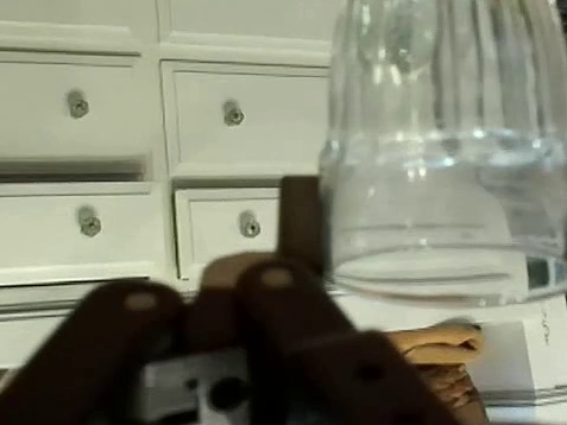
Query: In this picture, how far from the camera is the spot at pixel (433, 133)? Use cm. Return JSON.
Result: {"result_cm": 14.1}
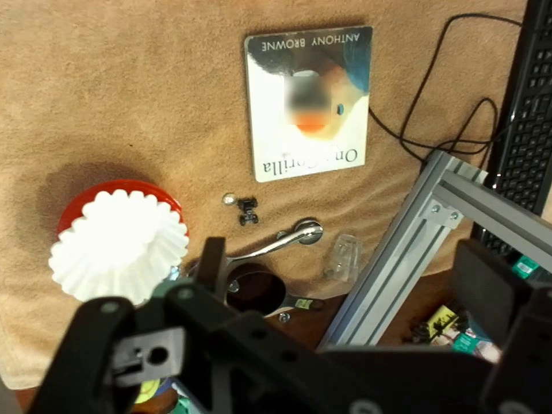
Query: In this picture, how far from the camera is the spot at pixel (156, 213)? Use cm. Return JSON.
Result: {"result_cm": 48.0}
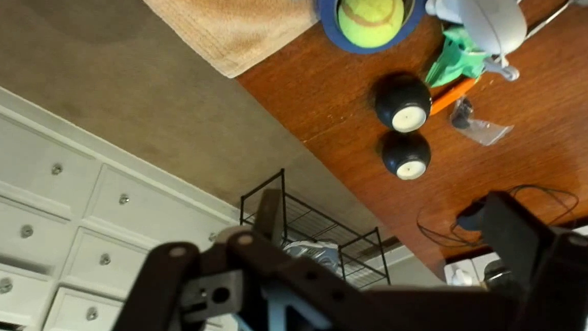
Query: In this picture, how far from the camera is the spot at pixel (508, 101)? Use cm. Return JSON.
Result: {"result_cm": 49.4}
